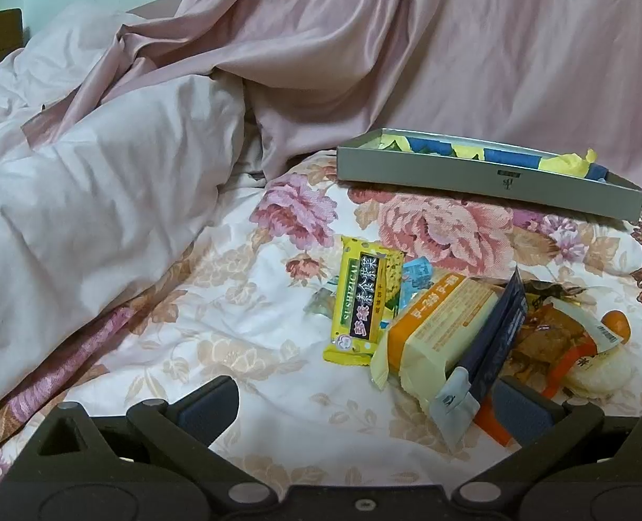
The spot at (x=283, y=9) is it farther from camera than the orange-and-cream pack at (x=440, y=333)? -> Yes.
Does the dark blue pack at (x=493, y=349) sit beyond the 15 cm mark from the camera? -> Yes.
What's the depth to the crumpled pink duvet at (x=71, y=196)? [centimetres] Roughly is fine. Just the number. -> 26
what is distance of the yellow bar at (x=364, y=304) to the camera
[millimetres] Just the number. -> 304
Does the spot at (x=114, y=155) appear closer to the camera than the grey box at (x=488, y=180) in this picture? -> Yes.
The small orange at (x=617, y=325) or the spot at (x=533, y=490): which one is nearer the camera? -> spot at (x=533, y=490)
